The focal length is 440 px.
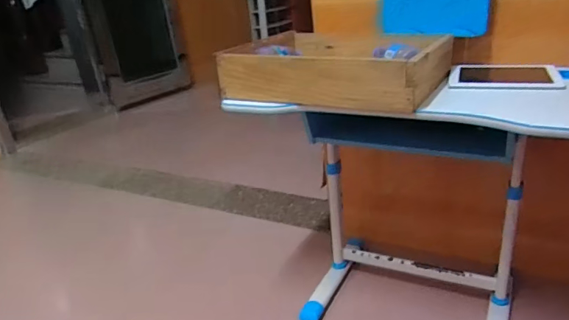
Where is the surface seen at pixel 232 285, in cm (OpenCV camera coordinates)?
(-15.7, 38.4, 135.4)

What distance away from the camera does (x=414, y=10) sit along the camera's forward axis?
1164 millimetres

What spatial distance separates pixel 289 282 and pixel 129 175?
1.429m

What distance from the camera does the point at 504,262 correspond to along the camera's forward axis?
3.832 ft

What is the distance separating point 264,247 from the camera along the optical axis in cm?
155.2

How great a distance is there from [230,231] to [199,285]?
305 millimetres

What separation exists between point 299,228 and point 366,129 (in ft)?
2.562

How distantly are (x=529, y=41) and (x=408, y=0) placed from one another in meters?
0.326

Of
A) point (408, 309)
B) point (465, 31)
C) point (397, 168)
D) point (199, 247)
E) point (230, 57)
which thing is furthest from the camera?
point (397, 168)

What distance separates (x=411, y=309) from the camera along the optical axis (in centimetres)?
125.3

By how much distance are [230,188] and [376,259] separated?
976 mm

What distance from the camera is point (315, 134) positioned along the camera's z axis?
3.646 feet

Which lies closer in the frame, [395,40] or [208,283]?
[395,40]

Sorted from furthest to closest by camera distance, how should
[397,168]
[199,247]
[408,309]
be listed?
[397,168], [199,247], [408,309]

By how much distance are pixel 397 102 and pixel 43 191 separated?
2035 millimetres

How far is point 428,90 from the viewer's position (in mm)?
945

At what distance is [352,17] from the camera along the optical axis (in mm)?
1317

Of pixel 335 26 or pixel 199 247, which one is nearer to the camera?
pixel 335 26

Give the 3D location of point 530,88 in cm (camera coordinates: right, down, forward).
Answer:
(55.0, -16.0, 95.3)

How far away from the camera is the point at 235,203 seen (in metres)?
1.988

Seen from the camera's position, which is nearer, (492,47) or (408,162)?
(492,47)

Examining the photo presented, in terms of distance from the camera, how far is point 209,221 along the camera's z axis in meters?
1.713

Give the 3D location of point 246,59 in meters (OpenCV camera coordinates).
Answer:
(-0.081, -0.217, 0.981)
